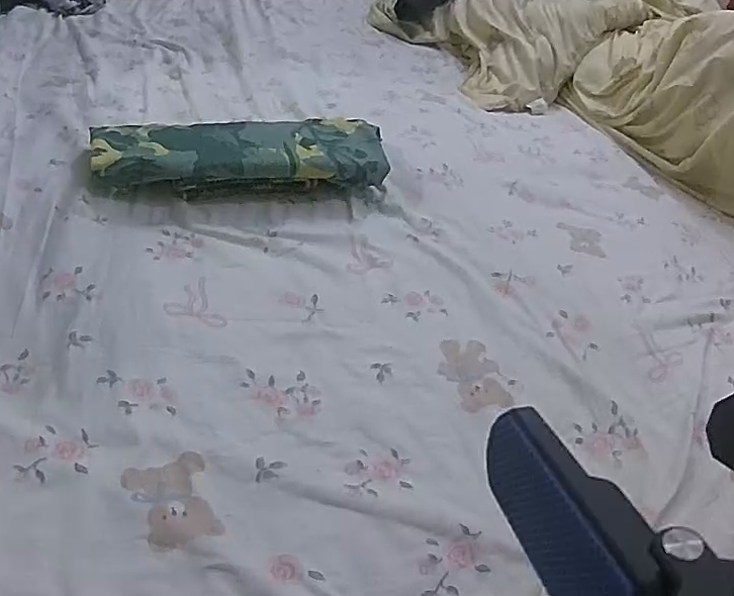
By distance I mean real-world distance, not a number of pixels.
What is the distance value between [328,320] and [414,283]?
9.8cm

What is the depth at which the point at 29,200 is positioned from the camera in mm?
518

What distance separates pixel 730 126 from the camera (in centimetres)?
71.5

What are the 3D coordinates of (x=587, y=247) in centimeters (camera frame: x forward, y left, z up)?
(62.9, -23.6, 4.7)

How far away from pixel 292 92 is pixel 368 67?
0.778 feet

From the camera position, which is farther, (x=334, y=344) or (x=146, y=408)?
(x=334, y=344)

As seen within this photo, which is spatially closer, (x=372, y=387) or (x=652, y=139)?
(x=372, y=387)

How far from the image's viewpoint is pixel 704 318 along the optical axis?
554mm

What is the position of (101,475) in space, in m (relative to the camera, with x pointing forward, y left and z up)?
(0.326, 0.147, -0.106)

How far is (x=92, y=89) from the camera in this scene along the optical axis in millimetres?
776

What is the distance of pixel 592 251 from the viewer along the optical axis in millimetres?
627

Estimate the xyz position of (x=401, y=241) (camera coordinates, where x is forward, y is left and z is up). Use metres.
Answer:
(0.597, -0.034, 0.053)

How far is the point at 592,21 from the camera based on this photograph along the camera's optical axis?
0.99m

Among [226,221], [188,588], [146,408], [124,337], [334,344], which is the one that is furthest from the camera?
[226,221]

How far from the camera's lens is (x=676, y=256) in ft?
2.13

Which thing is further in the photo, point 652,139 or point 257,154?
point 652,139

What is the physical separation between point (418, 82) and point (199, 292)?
2.274 ft

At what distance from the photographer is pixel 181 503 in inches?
12.84

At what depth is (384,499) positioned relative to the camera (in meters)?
0.36

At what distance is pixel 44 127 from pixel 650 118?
2.713 feet

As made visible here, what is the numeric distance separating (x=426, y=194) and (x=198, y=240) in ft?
0.85

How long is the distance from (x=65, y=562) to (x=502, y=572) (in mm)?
240

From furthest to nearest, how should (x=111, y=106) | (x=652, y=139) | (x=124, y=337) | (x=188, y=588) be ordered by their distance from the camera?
(x=652, y=139)
(x=111, y=106)
(x=124, y=337)
(x=188, y=588)
